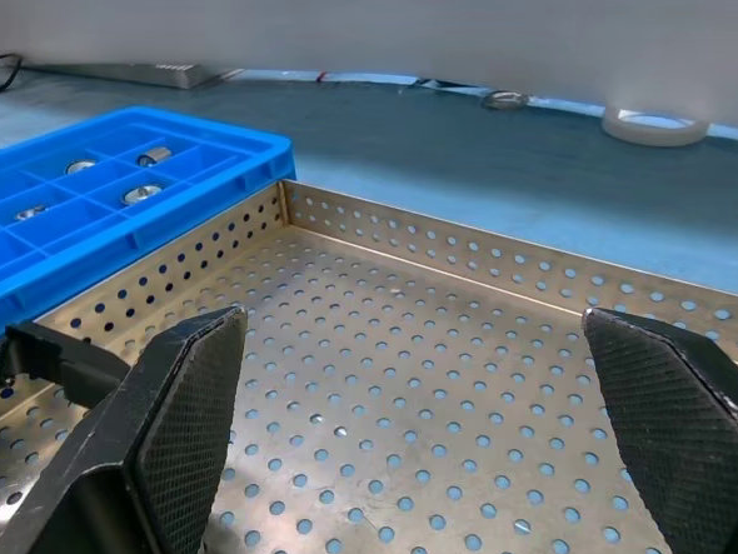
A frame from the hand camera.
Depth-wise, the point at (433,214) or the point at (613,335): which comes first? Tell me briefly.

Should be the point at (613,335).

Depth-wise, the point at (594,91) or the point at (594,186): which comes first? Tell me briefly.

Should be the point at (594,186).

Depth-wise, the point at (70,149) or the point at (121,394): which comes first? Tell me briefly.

Should be the point at (121,394).

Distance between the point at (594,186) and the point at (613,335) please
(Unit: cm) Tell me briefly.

Close to 35.2 centimetres.

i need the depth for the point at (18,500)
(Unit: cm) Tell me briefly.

Approximately 20.6 centimetres.

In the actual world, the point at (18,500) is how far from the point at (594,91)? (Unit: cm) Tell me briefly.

Close to 57.4 centimetres.

